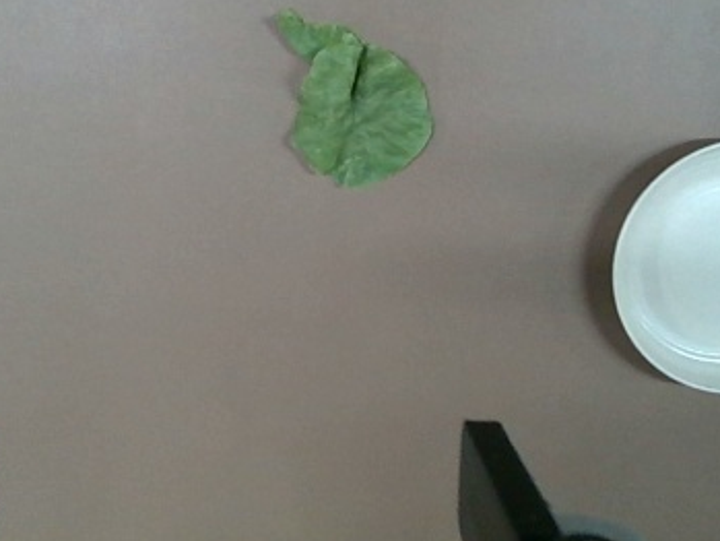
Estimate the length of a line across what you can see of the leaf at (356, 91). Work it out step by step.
Real size ~ 11.7 cm
Edge pixels: (349, 30), (368, 182)
Apparent size = sqrt((368 - 349)**2 + (182 - 30)**2) = 153 px
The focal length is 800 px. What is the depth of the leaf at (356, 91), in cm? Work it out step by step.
Distance = focal length * real size / apparent size = 800 * 11.7 / 153 = 61.2 cm
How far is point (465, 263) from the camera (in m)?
0.63
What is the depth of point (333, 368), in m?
0.65
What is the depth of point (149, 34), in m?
0.62
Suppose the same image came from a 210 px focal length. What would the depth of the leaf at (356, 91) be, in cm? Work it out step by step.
Distance = focal length * real size / apparent size = 210 * 11.7 / 153 = 16.1 cm
